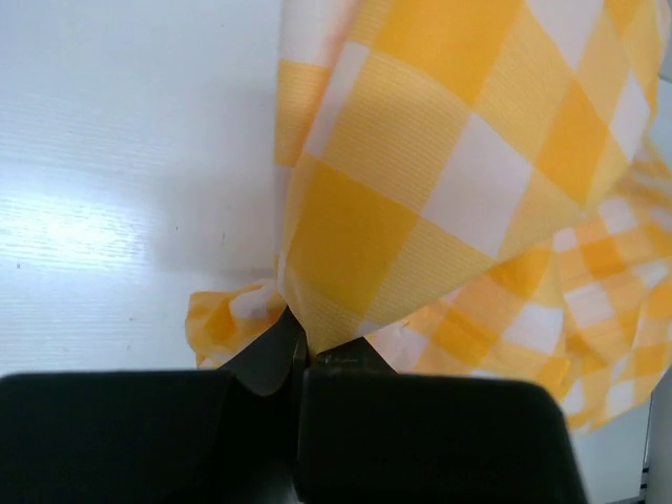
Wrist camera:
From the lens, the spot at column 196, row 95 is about 390 mm away.
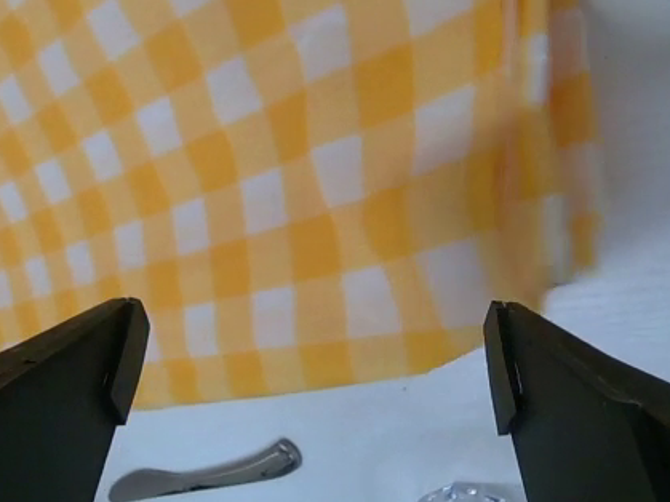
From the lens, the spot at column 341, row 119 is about 248 mm away.
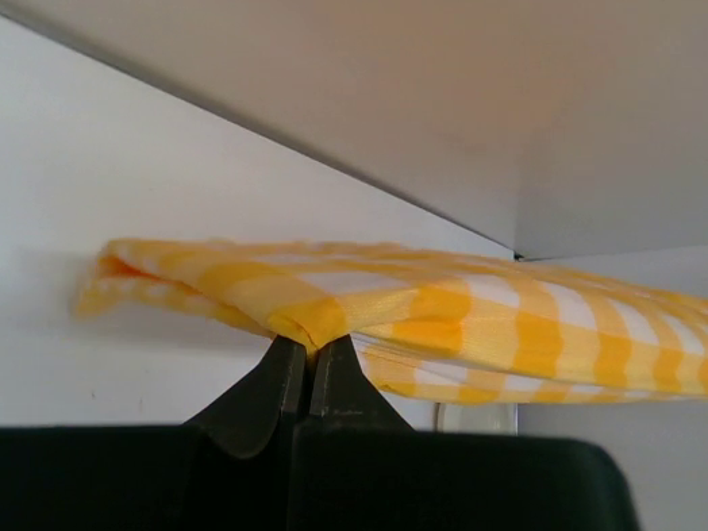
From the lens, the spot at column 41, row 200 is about 441 mm away.
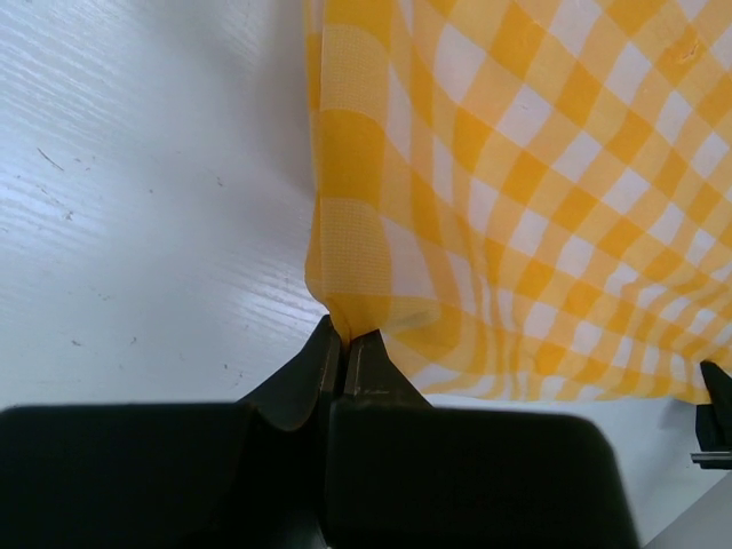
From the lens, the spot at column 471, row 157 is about 235 mm away.
